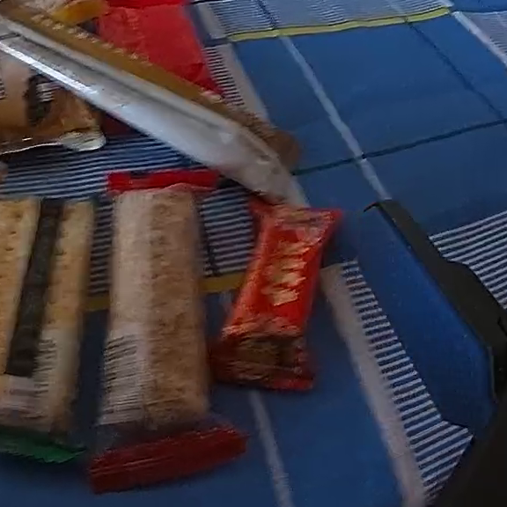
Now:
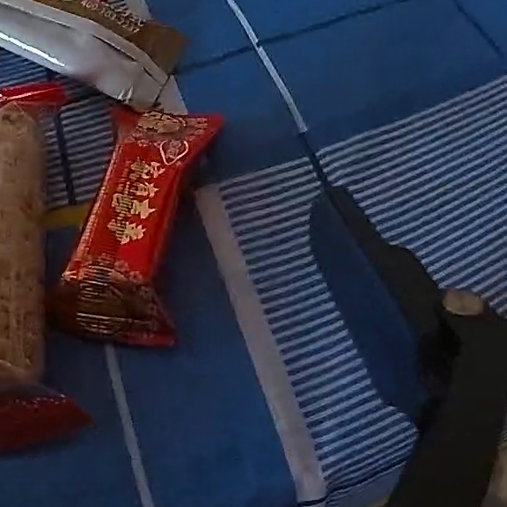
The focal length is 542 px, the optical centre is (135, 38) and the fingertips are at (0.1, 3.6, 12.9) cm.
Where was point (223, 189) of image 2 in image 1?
[344, 269]
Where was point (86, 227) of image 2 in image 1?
[242, 291]
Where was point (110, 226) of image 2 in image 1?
[264, 291]
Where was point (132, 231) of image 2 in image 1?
[285, 295]
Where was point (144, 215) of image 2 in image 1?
[294, 283]
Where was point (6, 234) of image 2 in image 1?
[184, 292]
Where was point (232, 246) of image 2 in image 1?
[352, 312]
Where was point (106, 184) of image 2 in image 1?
[259, 257]
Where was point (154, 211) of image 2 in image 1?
[303, 280]
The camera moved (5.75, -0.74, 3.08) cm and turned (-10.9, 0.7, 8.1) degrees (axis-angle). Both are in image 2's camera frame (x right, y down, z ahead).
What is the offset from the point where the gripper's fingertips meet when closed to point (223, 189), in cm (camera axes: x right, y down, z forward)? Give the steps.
In image 1: (344, 269)
Lens distortion: too large to triangulate
Estimated depth ~ 16.4 cm
Right of the camera ~ 2.8 cm
Down from the camera ~ 4.7 cm
Offset = (right, down, depth) - fingertips = (2.8, 4.7, 16.4) - (0.1, 3.6, 12.9) = (2.7, 1.1, 3.5) cm
Between the fingers? no
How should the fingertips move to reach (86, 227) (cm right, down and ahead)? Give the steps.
In image 1: (242, 291)
Lens distortion: too large to triangulate
Estimated depth ~ 14.7 cm
Right of the camera ~ -1.4 cm
Down from the camera ~ 5.4 cm
Offset = (right, down, depth) - fingertips = (-1.4, 5.4, 14.7) - (0.1, 3.6, 12.9) = (-1.5, 1.8, 1.8) cm
Between the fingers? no
